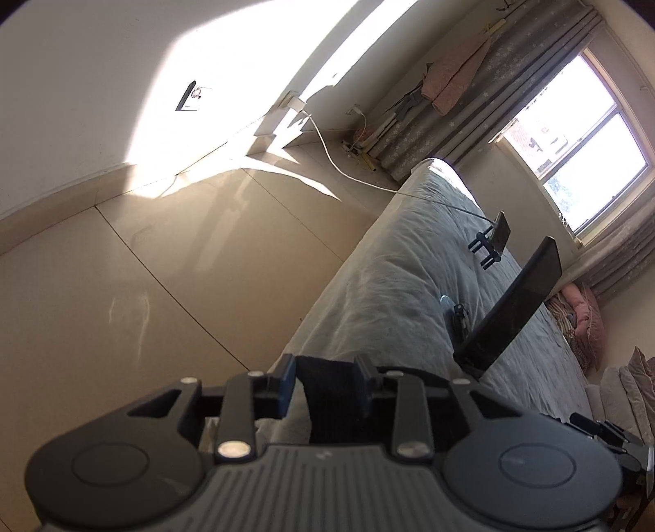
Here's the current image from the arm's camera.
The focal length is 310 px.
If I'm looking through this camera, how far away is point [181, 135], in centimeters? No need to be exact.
71 cm.
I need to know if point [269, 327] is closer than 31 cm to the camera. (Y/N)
N.
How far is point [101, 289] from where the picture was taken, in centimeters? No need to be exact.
51 cm.
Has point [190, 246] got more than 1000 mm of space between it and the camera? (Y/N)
N.
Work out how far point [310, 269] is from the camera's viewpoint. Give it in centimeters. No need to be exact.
101 cm.
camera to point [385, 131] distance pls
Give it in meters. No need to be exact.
2.07 m.
